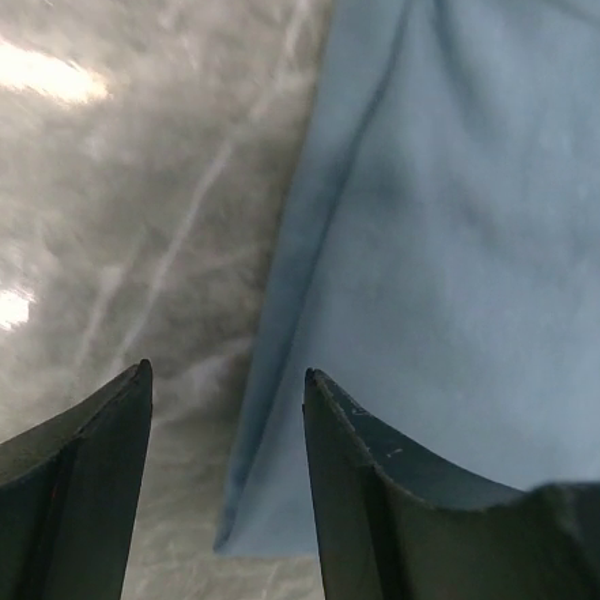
Input: Am I to the right of the blue cloth located at (478, 267), meaning I should slide left?
Options: No | Yes
Output: No
Input: Distance the end effector must still advance to draw level with the blue cloth located at (478, 267)?
Options: 5 centimetres | 7 centimetres
Output: 5 centimetres
